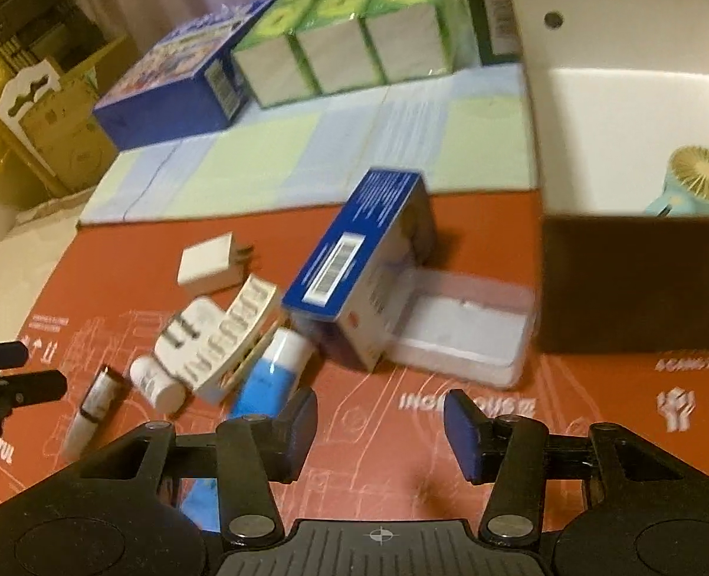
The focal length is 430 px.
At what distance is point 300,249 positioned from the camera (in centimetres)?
36.2

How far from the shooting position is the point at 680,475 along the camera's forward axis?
0.058 m

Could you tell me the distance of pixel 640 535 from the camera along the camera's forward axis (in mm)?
47

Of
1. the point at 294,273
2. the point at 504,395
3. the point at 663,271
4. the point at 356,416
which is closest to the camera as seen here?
the point at 663,271

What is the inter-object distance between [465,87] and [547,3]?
13.2 centimetres

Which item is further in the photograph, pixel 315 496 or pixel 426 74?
pixel 426 74

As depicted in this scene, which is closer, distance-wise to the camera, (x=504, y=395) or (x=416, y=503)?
(x=416, y=503)

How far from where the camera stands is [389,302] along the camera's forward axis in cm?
26.8

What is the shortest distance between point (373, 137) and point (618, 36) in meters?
0.289

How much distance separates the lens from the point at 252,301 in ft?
0.918

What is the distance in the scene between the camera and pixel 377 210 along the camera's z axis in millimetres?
266

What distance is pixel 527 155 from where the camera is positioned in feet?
1.127

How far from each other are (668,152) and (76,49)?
212.4 cm

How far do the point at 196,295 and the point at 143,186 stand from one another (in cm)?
24.8

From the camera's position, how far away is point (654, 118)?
324 millimetres

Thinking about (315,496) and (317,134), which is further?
(317,134)

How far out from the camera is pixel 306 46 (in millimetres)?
448

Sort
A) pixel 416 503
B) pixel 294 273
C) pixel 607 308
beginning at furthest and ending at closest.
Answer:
pixel 294 273, pixel 416 503, pixel 607 308

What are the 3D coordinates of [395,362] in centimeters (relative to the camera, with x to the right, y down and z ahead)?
(2.5, 4.6, 27.2)

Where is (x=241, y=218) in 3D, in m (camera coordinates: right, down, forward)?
(-0.110, -0.068, 0.416)

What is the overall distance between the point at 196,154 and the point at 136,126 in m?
0.140

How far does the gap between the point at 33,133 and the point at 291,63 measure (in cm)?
118.6

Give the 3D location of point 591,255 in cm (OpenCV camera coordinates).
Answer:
(9.8, -1.4, 16.5)
